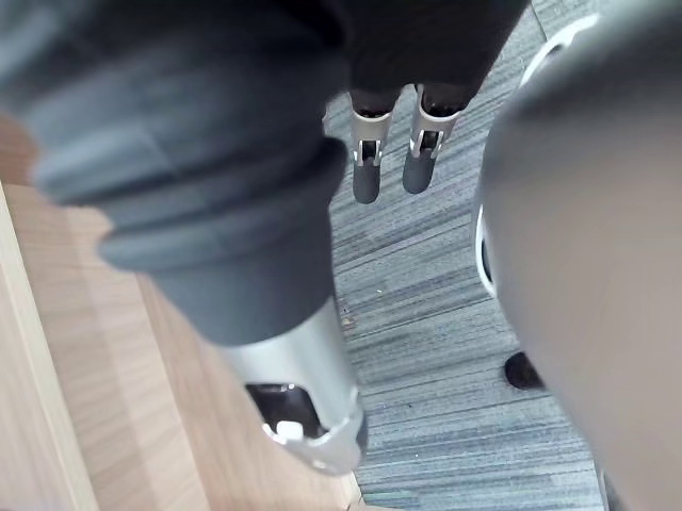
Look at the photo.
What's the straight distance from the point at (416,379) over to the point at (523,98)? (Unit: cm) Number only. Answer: 60.6
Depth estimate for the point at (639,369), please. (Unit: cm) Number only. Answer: 4.9
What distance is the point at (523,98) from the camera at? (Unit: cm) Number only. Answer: 8.9
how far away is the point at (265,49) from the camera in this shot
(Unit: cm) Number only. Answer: 3.6
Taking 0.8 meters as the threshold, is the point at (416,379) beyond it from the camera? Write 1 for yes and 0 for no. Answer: 0
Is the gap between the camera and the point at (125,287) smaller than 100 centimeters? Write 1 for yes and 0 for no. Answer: 1
